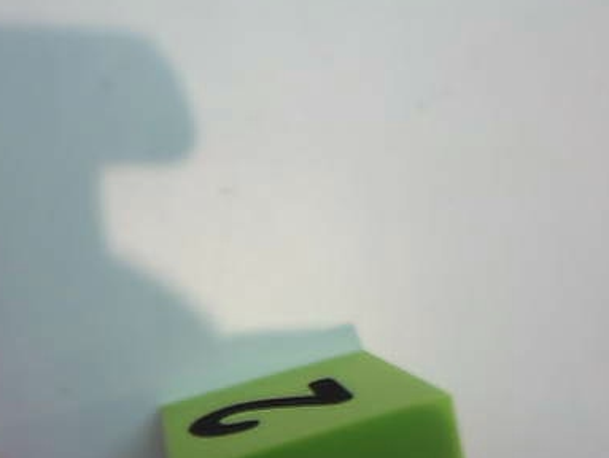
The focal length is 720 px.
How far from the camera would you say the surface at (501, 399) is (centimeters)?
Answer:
18.0 cm.
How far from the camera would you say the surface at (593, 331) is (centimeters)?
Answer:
18.6 cm.
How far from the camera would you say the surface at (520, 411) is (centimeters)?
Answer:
18.2 cm.
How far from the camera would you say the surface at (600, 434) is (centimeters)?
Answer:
18.7 cm.
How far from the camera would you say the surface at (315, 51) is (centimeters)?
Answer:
16.7 cm.
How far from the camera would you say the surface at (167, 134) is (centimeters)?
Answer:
16.0 cm.
